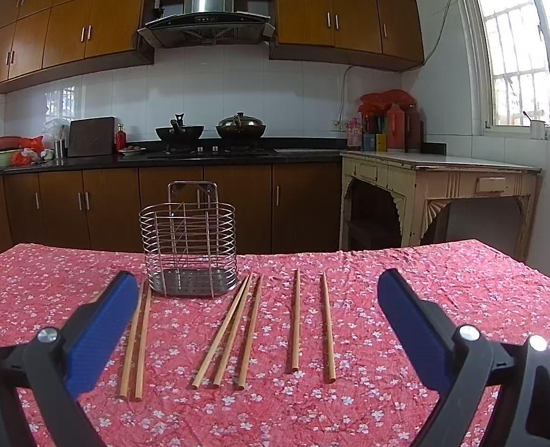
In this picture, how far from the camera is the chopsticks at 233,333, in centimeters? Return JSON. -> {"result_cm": 33.3}
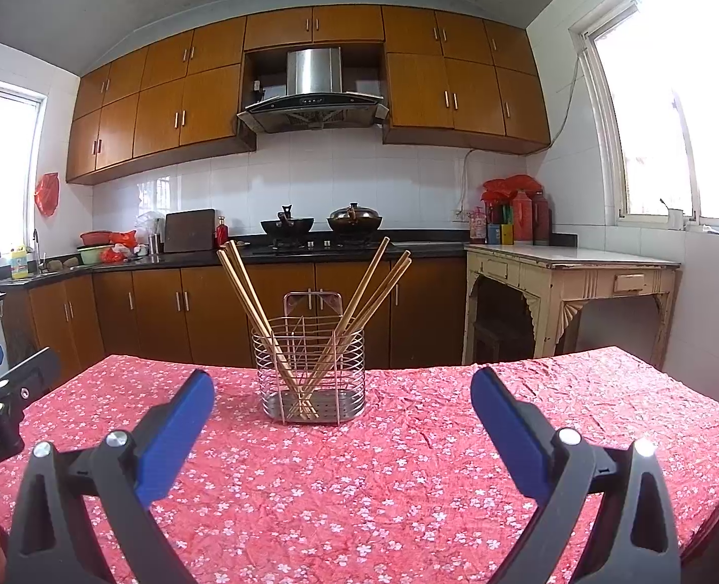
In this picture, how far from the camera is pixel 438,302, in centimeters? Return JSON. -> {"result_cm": 156.8}
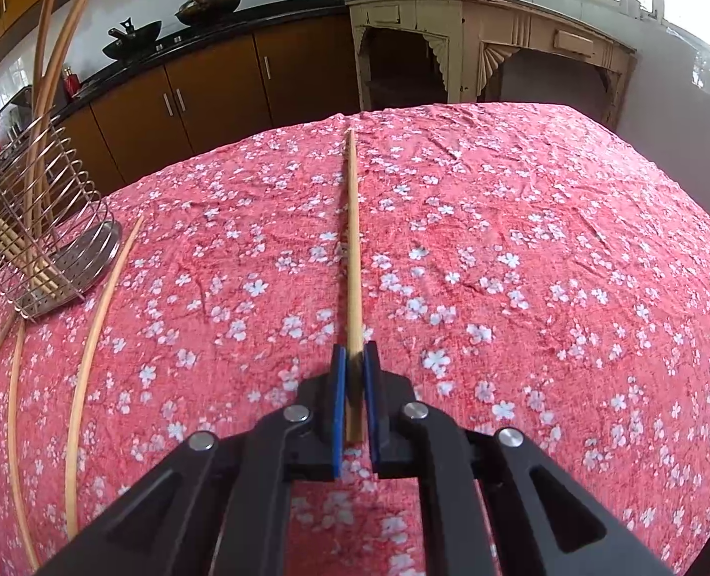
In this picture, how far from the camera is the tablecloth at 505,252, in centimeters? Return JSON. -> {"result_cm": 16.1}
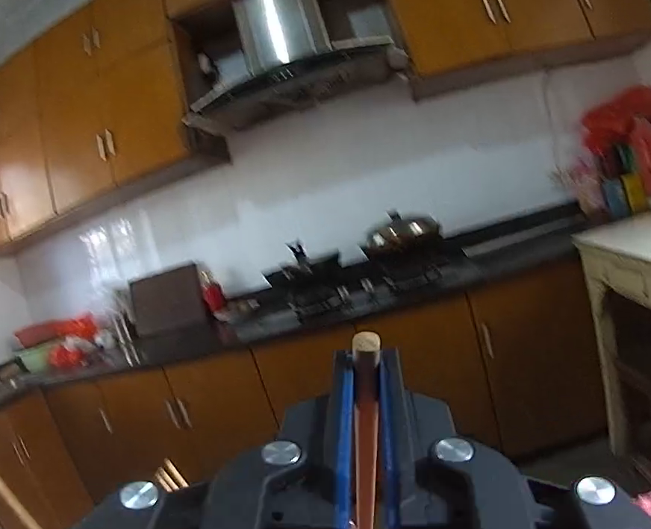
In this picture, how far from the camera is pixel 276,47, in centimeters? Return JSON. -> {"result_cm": 163.4}
